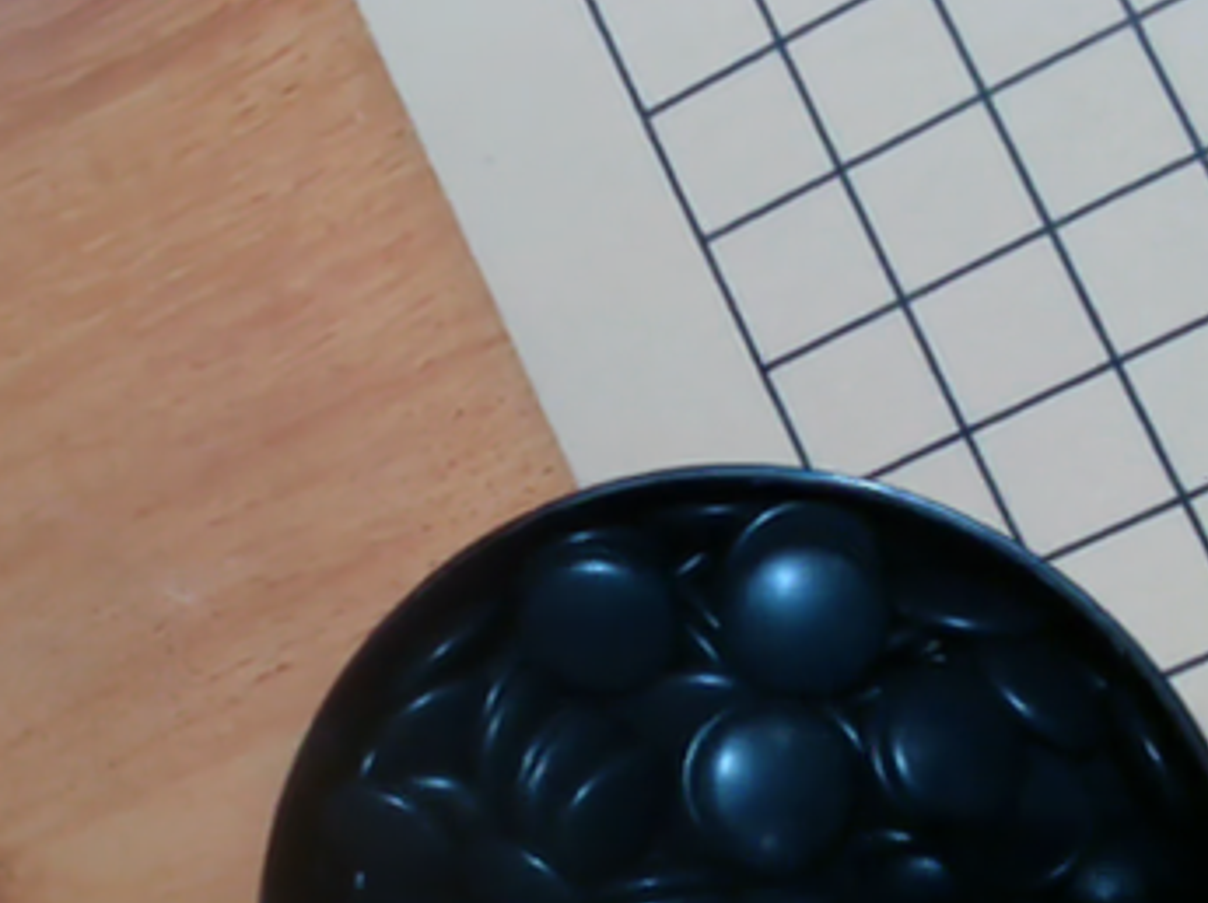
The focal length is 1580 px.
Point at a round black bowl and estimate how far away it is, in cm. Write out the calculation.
Pixel: (740, 708)
Edges: (279, 821), (1183, 717)
Span in the image = sqrt((1183 - 279)**2 + (821 - 717)**2) = 910 px
Real span ~ 11.9 cm
Distance = focal length * real span / span in the image = 1580 * 11.9 / 910 = 20.7 cm
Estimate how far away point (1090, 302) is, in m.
0.240
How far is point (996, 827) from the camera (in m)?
0.206
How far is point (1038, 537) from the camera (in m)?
0.241
